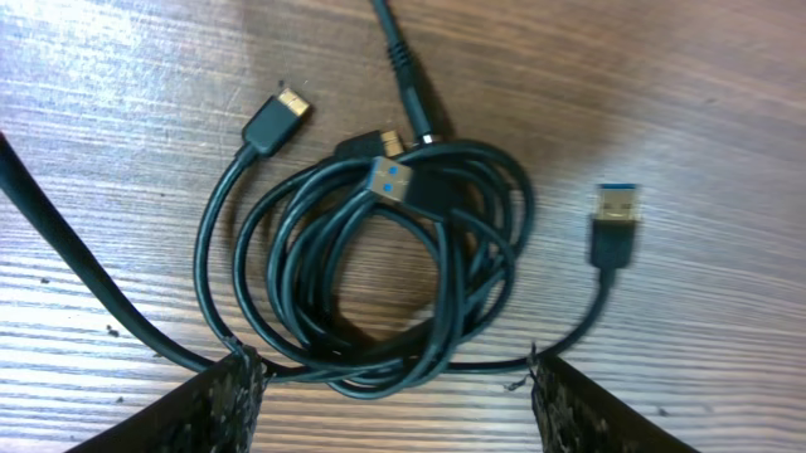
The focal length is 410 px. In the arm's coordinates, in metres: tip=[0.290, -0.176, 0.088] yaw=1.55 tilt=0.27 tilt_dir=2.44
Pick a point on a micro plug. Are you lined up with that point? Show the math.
Micro plug: pixel (276, 122)
Where the gripper would land: (364, 248)
Error right in the image ≈ -0.034 m
Error up in the image ≈ 0.056 m
Image right, in the arm's axes = (cos(yaw), sin(yaw)) = (cos(1.55), sin(1.55)) = (0.021, 1.000)
Image up, in the arm's axes = (-sin(yaw), cos(yaw)) = (-1.000, 0.021)
Move = error right * image right + error up * image up = -0.034 * (0.021, 1.000) + 0.056 * (-1.000, 0.021) = (-0.057, -0.033) m
Goal = tip + move = (0.290, -0.176) + (-0.057, -0.033) = (0.233, -0.209) m
Distance to move = sqrt((-0.057)^2 + (-0.033)^2) = 0.066 m
Lined up (within 0.02 m)? 0.066 >= 0.02, so no
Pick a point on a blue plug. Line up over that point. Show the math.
Blue plug: pixel (392, 179)
Where the gripper would land: (364, 248)
Error right in the image ≈ 0.006 m
Error up in the image ≈ 0.038 m
Image right, in the arm's axes = (cos(yaw), sin(yaw)) = (cos(1.55), sin(1.55)) = (0.021, 1.000)
Image up, in the arm's axes = (-sin(yaw), cos(yaw)) = (-1.000, 0.021)
Move = error right * image right + error up * image up = 0.006 * (0.021, 1.000) + 0.038 * (-1.000, 0.021) = (-0.038, 0.007) m
Goal = tip + move = (0.290, -0.176) + (-0.038, 0.007) = (0.252, -0.169) m
Distance to move = sqrt((-0.038)^2 + 0.007^2) = 0.039 m
Lined up already (within 0.02 m)? 0.039 >= 0.02, so no
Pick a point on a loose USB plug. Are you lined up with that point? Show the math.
Loose USB plug: pixel (615, 227)
Where the gripper would land: (364, 248)
Error right in the image ≈ 0.128 m
Error up in the image ≈ 0.007 m
Image right, in the arm's axes = (cos(yaw), sin(yaw)) = (cos(1.55), sin(1.55)) = (0.021, 1.000)
Image up, in the arm's axes = (-sin(yaw), cos(yaw)) = (-1.000, 0.021)
Move = error right * image right + error up * image up = 0.128 * (0.021, 1.000) + 0.007 * (-1.000, 0.021) = (-0.004, 0.128) m
Goal = tip + move = (0.290, -0.176) + (-0.004, 0.128) = (0.286, -0.048) m
Distance to move = sqrt((-0.004)^2 + 0.128^2) = 0.128 m
Lined up (within 0.02 m)? 0.128 >= 0.02, so no
